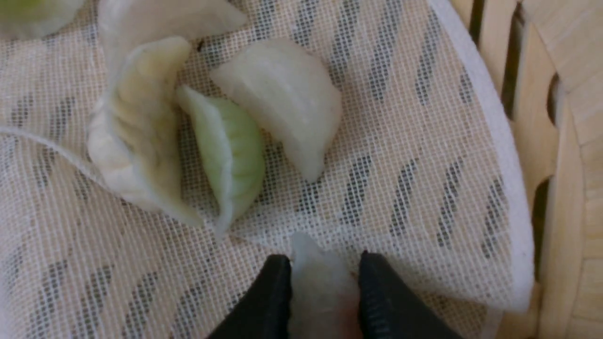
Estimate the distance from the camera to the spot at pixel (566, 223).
The z-distance from the camera to the spot at pixel (566, 223) is 11.9 centimetres.
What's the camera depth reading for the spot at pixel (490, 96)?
The range from the camera to the spot at pixel (490, 96) is 12.8 centimetres.
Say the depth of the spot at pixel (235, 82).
Seen from the camera, the spot at pixel (235, 82) lies at a depth of 11.9 centimetres.
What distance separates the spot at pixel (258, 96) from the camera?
The estimated depth of the spot at pixel (258, 96) from the camera is 11.6 centimetres.
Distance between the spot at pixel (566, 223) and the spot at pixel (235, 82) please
The direct distance between the spot at pixel (566, 223) and the spot at pixel (235, 82) works out to 10.0 centimetres.
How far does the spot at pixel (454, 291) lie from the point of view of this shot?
Judging by eye, the spot at pixel (454, 291) is 11.7 centimetres from the camera.
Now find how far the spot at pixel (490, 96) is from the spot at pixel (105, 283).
Measured in 3D, the distance from the spot at pixel (105, 283) to the spot at pixel (490, 96) is 12.4 centimetres.
